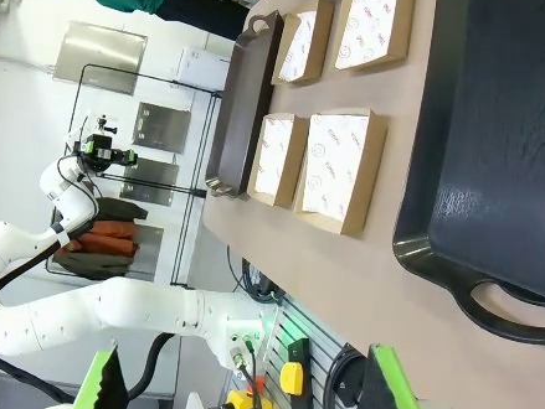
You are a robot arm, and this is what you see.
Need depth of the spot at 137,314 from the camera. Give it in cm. 91.2
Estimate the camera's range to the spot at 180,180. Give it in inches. 171.8
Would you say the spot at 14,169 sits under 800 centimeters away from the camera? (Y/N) Y
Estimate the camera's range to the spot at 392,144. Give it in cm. 48.6
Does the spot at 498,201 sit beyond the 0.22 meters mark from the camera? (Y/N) Y
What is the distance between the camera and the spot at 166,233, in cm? 439.9
